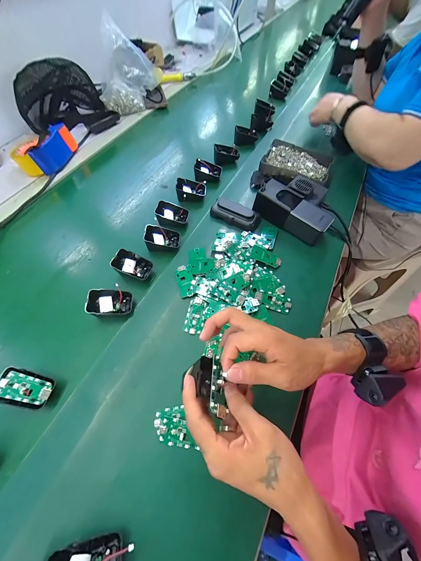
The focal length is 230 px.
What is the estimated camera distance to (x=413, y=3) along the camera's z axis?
2.949 ft

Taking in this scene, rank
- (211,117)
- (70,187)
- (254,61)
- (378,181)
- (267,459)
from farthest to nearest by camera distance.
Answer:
(254,61)
(211,117)
(70,187)
(378,181)
(267,459)

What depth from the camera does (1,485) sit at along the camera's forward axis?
0.945 ft

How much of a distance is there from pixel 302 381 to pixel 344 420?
188mm

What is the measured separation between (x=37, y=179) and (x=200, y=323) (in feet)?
1.93

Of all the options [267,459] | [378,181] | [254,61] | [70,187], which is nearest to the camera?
[267,459]

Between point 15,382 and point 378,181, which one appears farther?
point 378,181

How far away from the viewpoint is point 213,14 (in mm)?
981

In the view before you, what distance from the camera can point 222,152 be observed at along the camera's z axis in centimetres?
59.2

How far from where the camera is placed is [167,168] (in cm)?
60.9

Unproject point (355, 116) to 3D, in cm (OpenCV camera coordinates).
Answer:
(33.4, -37.8, 51.6)

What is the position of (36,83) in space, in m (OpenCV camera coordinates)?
(-0.501, -0.568, 0.650)

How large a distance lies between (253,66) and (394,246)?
1.14m

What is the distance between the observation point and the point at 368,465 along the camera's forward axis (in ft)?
1.04

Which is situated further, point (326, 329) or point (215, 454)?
point (326, 329)

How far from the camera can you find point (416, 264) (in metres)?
0.82

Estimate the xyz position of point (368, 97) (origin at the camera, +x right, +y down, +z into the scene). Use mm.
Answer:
(504, -585, 712)

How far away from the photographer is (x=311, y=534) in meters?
0.19

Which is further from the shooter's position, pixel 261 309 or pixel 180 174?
pixel 180 174

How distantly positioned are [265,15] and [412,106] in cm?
145.8

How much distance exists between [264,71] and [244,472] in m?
1.65

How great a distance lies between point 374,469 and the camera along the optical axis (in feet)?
1.02

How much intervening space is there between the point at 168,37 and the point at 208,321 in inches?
58.47
